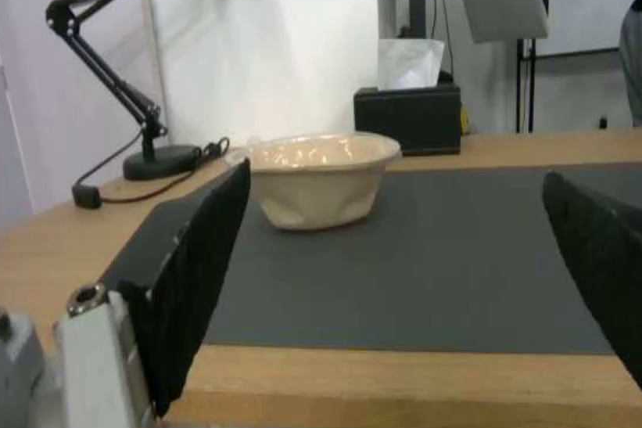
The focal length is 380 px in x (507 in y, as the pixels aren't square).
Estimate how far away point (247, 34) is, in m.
0.875
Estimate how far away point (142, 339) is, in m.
0.078
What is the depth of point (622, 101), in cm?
268.5
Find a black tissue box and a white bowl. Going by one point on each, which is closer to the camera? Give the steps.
Black tissue box: at (420, 117), depth ≈ 70.6 cm
White bowl: at (313, 181), depth ≈ 42.0 cm
Comparison: 42.0 < 70.6
Closer to the camera: white bowl
